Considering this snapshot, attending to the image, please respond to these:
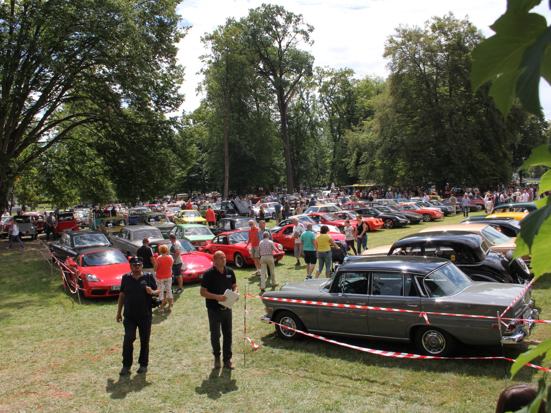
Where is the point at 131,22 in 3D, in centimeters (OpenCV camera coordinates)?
(-789, -1010, 2357)

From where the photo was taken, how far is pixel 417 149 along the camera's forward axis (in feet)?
150

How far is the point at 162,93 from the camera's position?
27.1m

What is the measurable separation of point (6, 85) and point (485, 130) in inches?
1671

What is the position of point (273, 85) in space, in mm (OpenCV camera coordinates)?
(-258, -14815, 52404)

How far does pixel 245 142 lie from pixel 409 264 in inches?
1767

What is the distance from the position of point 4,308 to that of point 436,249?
12069 mm

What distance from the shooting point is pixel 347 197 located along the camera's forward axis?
45.3 m

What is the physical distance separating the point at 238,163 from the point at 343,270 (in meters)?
50.0

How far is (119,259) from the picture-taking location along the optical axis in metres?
14.4

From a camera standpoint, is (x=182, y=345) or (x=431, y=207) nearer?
(x=182, y=345)

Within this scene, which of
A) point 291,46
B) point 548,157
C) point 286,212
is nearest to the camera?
point 548,157

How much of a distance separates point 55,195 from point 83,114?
9917mm

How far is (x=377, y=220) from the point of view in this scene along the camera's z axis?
1080 inches

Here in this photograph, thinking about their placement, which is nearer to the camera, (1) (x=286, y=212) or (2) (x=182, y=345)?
(2) (x=182, y=345)

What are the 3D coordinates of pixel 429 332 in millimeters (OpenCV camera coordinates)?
(2607, 2127, 7289)

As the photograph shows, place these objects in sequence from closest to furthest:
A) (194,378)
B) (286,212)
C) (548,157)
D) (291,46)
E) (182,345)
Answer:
(548,157), (194,378), (182,345), (286,212), (291,46)

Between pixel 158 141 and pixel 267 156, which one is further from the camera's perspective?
pixel 267 156

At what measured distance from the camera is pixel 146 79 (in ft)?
82.3

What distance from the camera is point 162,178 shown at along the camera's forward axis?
2790cm

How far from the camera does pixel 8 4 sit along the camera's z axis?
2351 centimetres

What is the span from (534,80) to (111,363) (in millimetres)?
8732

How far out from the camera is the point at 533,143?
60.8 meters
